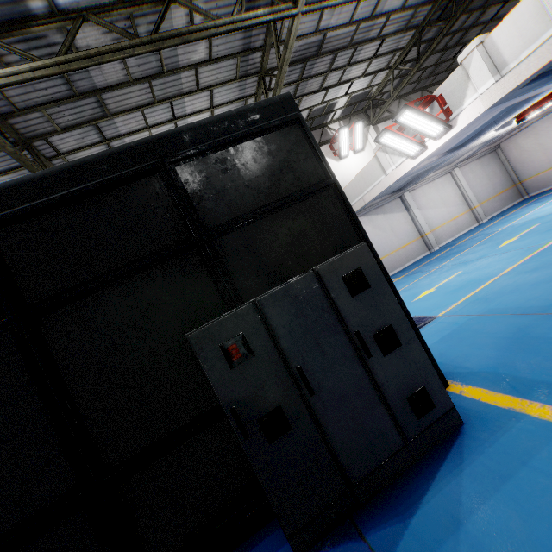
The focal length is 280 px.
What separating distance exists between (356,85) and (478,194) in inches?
396

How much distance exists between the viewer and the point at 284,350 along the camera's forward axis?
2.64m

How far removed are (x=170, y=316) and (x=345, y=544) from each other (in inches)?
105

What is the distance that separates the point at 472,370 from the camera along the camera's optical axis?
12.2ft

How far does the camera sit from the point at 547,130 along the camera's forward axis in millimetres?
15289

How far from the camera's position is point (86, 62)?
5570mm

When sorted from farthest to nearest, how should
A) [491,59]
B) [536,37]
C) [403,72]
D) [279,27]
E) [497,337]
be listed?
[403,72] → [279,27] → [491,59] → [536,37] → [497,337]

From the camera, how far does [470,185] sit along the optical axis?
1688 centimetres

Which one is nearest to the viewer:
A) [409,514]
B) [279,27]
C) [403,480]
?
[409,514]

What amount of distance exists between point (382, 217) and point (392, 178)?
446 cm

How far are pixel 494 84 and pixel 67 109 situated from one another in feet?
36.5

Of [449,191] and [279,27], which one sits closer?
[279,27]

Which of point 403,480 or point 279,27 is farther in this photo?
point 279,27

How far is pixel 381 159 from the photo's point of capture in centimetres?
1100

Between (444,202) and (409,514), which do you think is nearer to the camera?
(409,514)

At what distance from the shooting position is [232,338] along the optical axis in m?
2.54

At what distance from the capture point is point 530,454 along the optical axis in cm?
228

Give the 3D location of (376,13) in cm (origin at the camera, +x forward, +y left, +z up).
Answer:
(976, -355, 929)

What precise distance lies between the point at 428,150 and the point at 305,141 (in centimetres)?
740

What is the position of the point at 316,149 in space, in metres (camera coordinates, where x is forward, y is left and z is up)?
(3.81, -0.55, 1.74)

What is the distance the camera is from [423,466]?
2.68 m

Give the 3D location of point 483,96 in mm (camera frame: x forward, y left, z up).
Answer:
(7145, -5370, 4655)

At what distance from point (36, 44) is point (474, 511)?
1017 cm
